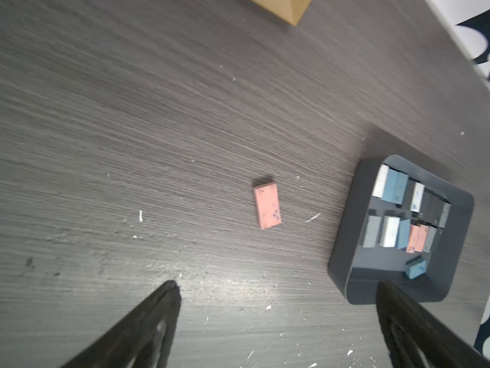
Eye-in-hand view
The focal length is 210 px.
Prompt: Work out how far the gripper fingertips are from the shallow slate-grey plastic storage box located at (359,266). Reply in plain English.
Response: The gap is 0.27 m.

Prompt: Must the end effector translate rightward to align with the small blue eraser located at (414,269)?
Response: Yes.

Prompt: Along the gripper's forward direction, how far do the fingertips have left to the small blue eraser located at (414,269)? Reply in plain English.
Response: 0.20 m forward.

